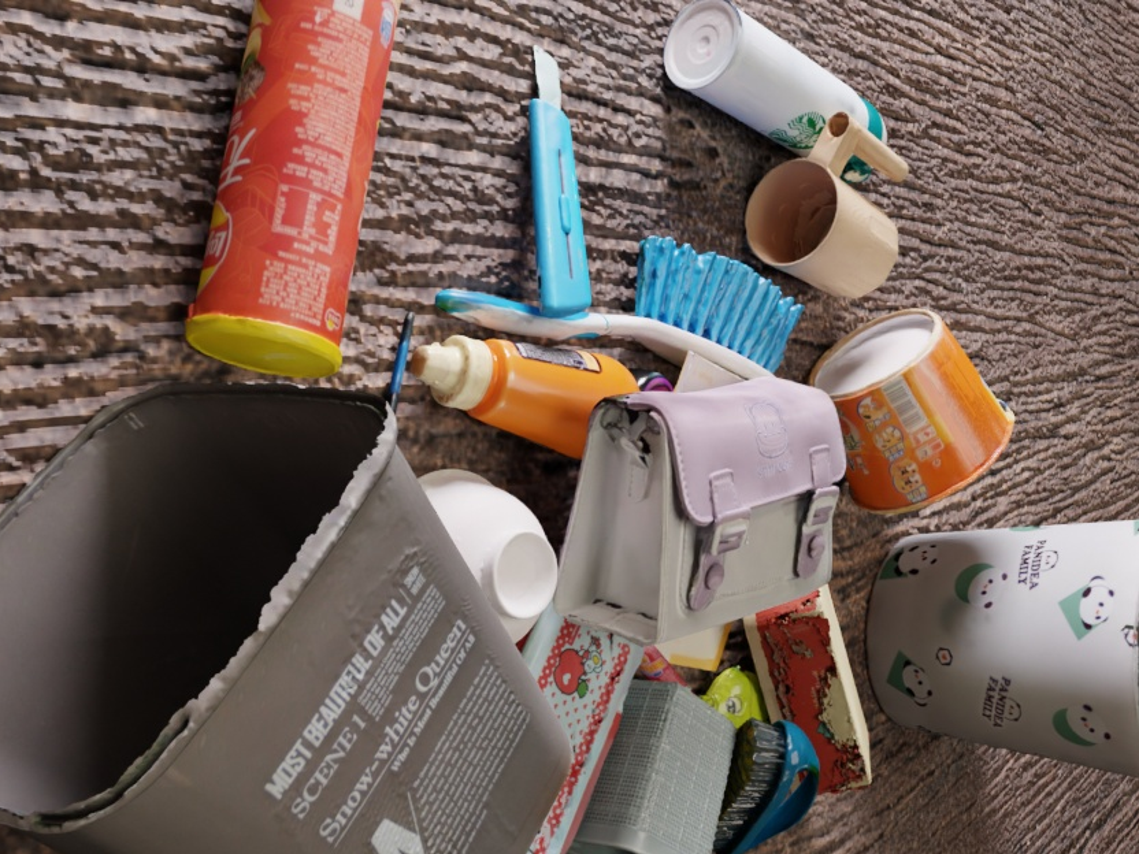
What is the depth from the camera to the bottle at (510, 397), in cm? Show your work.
Opposite edges: (409, 370), (638, 390)
Real size across the line of sight ≈ 13.6 cm
Apparent size = √((638 − 409)² + (390 − 370)²) = 230 px
Focal length ≈ 1260 px
Distance from the camera = focal length × real size / apparent size = 1260 × 13.6 / 230 = 74.5 cm
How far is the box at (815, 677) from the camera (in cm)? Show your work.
Opposite edges: (785, 603), (839, 793)
Real size across the line of sight ≈ 15.0 cm
Apparent size = √((839 − 785)² + (793 − 603)²) = 198 px
Distance from the camera = focal length × real size / apparent size = 1260 × 15.0 / 198 = 95.5 cm
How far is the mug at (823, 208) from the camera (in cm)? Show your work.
Opposite edges: (870, 131), (764, 264)
Real size across the line of sight ≈ 13.2 cm
Apparent size = √((870 − 764)² + (264 − 131)²) = 170 px
Distance from the camera = focal length × real size / apparent size = 1260 × 13.2 / 170 = 97.8 cm
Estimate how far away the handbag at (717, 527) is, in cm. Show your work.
Opposite edges: (571, 511), (836, 511)
Real size across the line of sight ≈ 16.6 cm
Apparent size = 836 − 571 = 265 px
Distance from the camera = focal length × real size / apparent size = 1260 × 16.6 / 265 = 78.9 cm
